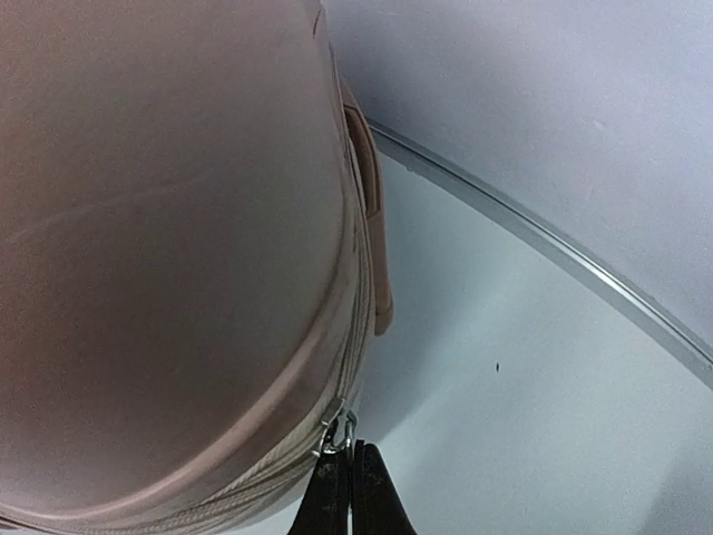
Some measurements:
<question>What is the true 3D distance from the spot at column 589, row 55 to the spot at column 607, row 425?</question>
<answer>About 0.239 m.</answer>
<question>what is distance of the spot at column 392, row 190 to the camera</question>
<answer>About 0.318 m.</answer>
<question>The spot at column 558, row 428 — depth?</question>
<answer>About 0.187 m.</answer>
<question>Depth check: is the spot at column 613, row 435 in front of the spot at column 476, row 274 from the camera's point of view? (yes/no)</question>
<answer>Yes.</answer>
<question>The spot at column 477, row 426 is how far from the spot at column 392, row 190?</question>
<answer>About 0.201 m.</answer>
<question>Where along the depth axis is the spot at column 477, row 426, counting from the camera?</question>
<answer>About 0.194 m.</answer>
